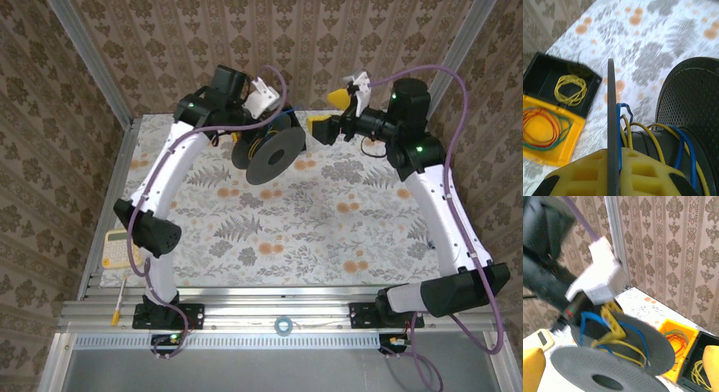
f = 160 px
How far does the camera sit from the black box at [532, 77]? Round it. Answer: 16 inches
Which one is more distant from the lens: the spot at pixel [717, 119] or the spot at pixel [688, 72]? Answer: the spot at pixel [688, 72]
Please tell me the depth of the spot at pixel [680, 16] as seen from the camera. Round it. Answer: 21 inches
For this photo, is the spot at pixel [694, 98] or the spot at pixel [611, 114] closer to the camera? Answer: the spot at pixel [611, 114]
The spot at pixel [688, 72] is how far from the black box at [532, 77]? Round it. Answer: 16 inches
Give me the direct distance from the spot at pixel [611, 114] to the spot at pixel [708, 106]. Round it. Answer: 3 inches
